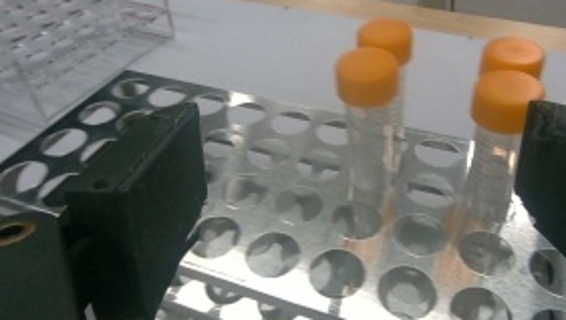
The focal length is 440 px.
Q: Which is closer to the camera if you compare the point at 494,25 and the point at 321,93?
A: The point at 321,93.
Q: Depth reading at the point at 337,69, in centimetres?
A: Approx. 14.0 cm.
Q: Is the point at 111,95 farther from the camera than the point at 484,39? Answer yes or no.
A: No.
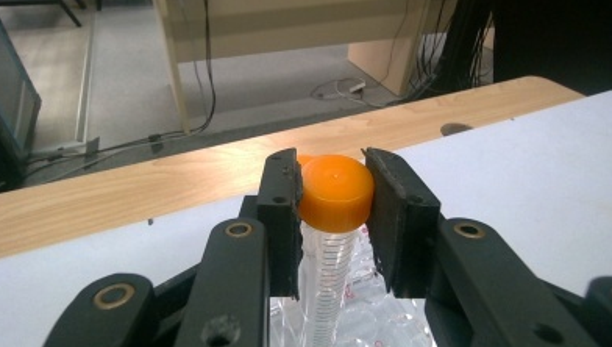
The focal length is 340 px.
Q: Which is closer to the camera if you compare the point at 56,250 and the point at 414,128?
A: The point at 56,250.
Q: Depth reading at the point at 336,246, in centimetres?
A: Approx. 9.6 cm.
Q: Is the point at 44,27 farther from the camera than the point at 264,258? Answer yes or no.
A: Yes.
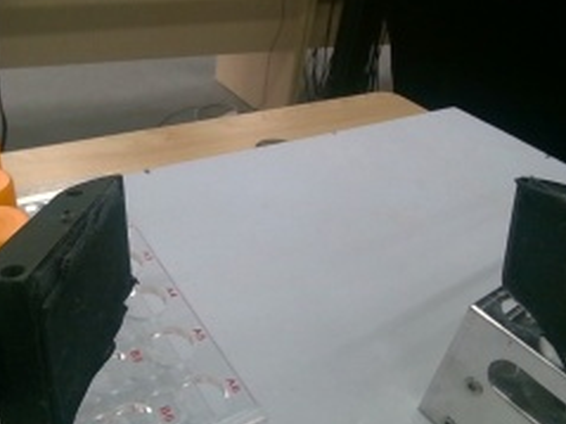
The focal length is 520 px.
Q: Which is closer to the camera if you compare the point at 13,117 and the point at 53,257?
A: The point at 53,257.
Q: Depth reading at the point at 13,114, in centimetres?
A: Approx. 183.5 cm.
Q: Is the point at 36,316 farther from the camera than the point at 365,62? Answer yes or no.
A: No.
